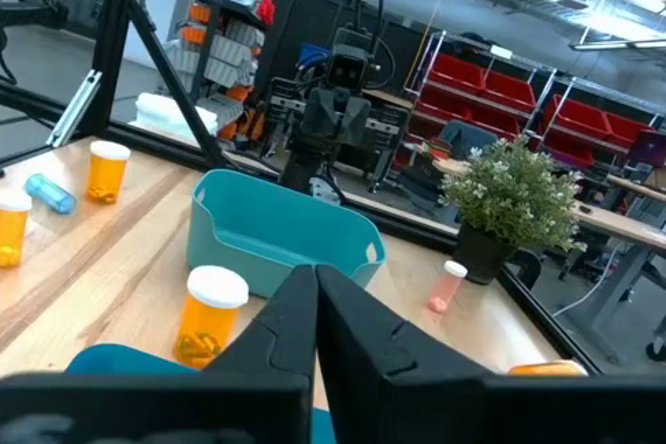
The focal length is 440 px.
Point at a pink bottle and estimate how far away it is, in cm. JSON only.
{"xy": [453, 276], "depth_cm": 52.7}
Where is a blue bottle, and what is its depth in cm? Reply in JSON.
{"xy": [43, 189], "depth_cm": 47.9}
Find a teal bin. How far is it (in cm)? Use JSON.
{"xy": [264, 230], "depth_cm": 54.9}
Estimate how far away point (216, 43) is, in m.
2.679
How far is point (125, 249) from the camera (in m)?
0.452
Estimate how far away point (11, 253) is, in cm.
36.3
